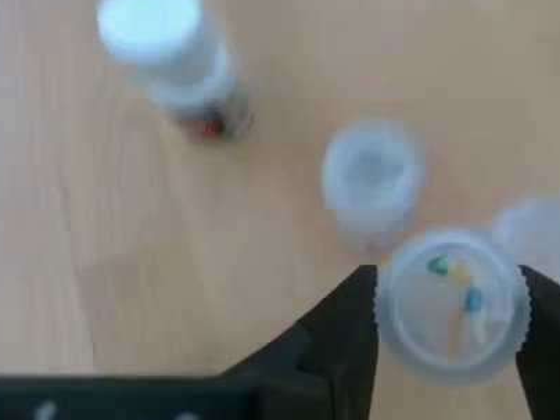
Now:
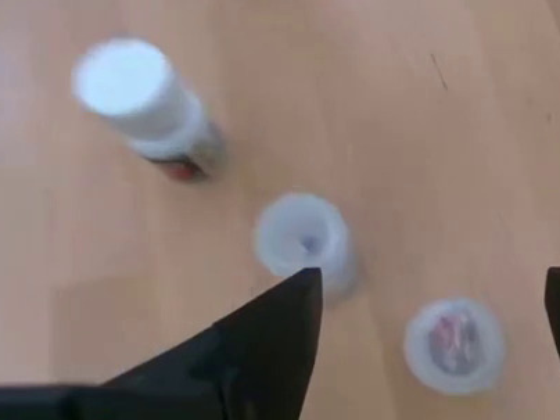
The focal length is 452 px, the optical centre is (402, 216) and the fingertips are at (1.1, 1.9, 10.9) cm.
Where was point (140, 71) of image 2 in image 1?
[171, 6]
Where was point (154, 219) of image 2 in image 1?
[180, 187]
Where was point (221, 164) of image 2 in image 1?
[246, 120]
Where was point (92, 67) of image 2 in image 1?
[118, 2]
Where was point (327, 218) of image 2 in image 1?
[399, 146]
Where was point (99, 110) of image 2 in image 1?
[125, 48]
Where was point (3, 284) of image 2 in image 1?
[14, 274]
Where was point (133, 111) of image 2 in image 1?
[164, 52]
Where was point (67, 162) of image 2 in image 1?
[73, 138]
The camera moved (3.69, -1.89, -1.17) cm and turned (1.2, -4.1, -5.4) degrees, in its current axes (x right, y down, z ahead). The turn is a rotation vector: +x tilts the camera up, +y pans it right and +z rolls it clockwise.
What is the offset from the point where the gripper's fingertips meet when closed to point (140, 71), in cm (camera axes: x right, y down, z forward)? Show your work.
In image 1: (171, 6)
Lens distortion: small
Without the rotation = (171, 6) rotated by (-1.2, 4.1, 5.4) degrees = (232, 5)
Disparity in x = 232 - 140 = 92 px
Pixels from centre = 232 - 402 = -170 px
Depth = (focal length * move right - pixels from centre * move ahead) / disparity = (452 * 3.69 - (-170) * (-1.17)) / 92 = (1667.88 - 198.9) / 92 = 1468.98 / 92 = 16.0 cm
Right of the camera = (x - centre x) * depth / focal length = (140 - 402) * 16.0 / 452 = -9.3 cm
Down from the camera = (y - centre y) * depth / focal length = (71 - 216) * 16.0 / 452 = -5.1 cm
Offset = (right, down, depth) - fingertips = (-9.3, -5.1, 16.0) - (1.1, 1.9, 10.9) = (-10.4, -7.0, 5.1) cm
Between the fingers? no
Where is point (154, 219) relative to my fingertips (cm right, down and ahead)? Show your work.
In image 1: (180, 187)
Lens distortion: small
Without the rotation = (180, 187) rotated by (-1.2, 4.1, 5.4) degrees = (222, 179)
Disparity in x = 222 - 154 = 68 px
Pixels from centre = 222 - 402 = -180 px
Depth = (focal length * move right - pixels from centre * move ahead) / disparity = (452 * 3.69 - (-180) * (-1.17)) / 68 = (1667.88 - 210.6) / 68 = 1457.28 / 68 = 21.4 cm
Right of the camera = (x - centre x) * depth / focal length = (154 - 402) * 21.4 / 452 = -11.7 cm
Down from the camera = (y - centre y) * depth / focal length = (219 - 216) * 21.4 / 452 = 0.1 cm
Offset = (right, down, depth) - fingertips = (-11.7, 0.1, 21.4) - (1.1, 1.9, 10.9) = (-12.8, -1.8, 10.5) cm
Between the fingers? no
